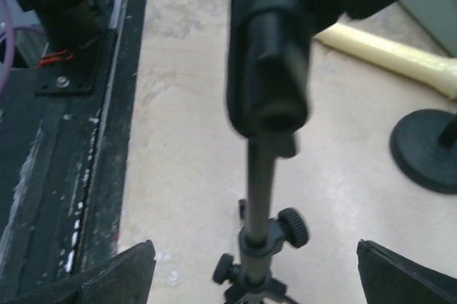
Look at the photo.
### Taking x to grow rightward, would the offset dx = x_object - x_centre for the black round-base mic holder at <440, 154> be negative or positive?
positive

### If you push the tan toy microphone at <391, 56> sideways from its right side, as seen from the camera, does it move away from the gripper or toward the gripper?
toward the gripper

